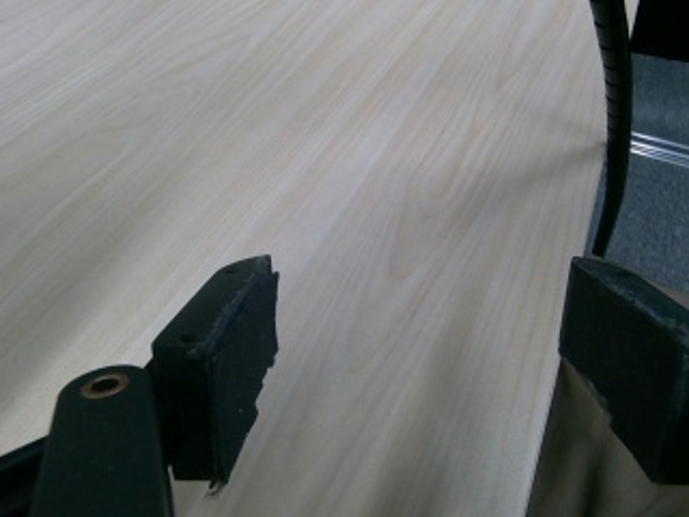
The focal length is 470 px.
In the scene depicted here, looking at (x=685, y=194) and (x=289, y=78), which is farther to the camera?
(x=685, y=194)

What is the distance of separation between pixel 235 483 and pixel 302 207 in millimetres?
118

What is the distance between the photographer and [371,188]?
8.80 inches

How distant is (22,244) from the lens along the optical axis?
0.701 ft

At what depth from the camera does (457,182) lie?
22.3 centimetres

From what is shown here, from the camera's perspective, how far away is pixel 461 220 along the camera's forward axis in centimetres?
20.8

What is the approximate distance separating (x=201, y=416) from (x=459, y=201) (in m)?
0.17

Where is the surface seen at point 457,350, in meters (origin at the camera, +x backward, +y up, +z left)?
(-0.170, -0.034, -0.042)

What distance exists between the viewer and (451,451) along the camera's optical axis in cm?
14.9

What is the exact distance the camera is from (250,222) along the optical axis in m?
0.21

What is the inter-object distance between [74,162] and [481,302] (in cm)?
21.1

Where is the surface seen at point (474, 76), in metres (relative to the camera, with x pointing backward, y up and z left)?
(-0.278, 0.110, -0.079)

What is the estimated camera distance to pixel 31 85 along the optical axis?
291 millimetres

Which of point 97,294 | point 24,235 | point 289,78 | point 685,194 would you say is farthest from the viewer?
point 685,194

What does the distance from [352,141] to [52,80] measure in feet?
0.62

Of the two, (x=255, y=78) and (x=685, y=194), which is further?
(x=685, y=194)

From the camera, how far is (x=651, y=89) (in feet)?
4.21
